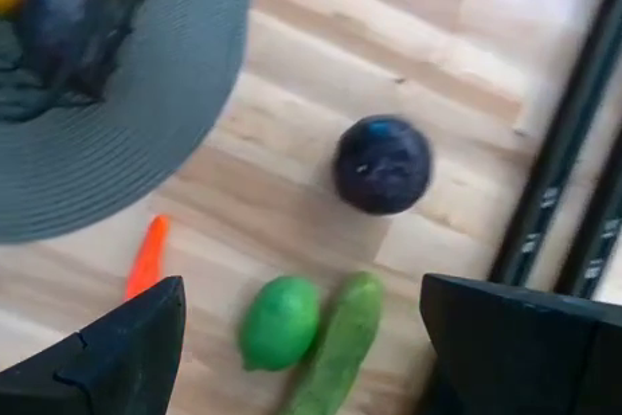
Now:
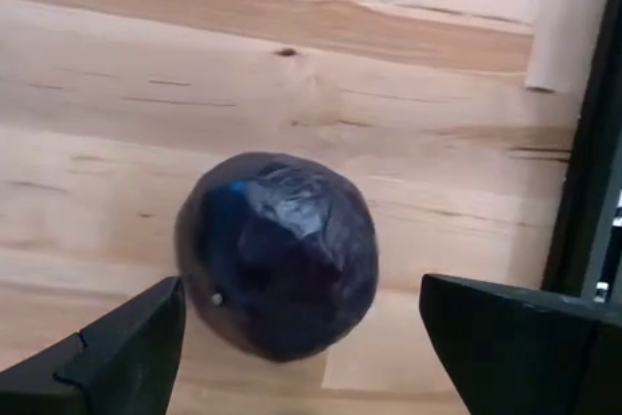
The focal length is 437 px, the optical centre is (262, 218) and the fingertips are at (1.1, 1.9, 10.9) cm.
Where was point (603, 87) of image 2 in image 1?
[550, 139]
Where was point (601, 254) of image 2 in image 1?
[534, 220]
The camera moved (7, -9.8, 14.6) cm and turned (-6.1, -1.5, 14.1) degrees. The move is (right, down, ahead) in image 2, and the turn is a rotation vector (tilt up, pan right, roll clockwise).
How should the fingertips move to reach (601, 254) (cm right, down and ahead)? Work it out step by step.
Match in image 1: (534, 220)
Lens distortion: small
With the camera's turn undone = (534, 220) rotated by (6.1, 1.5, -14.1) degrees = (540, 103)
Parallax in y = 103 - 254 = -151 px
Pixels from centre = 103 - 218 = -115 px
Depth = (focal length × move down - pixels from centre × move ahead) / parallax = (437 × (-9.8) - (-115) × 14.6) / (-151) = (-4282.6 - (-1679)) / (-151) = -2603.6 / (-151) = 17.2 cm
Right of the camera ≈ 13.5 cm
Down from the camera ≈ 1.4 cm
From the fingertips = (right, down, depth) - fingertips = (13.5, 1.4, 17.2) - (1.1, 1.9, 10.9) = (12.4, -0.5, 6.3) cm
Would closing now pinch that exact spot? no
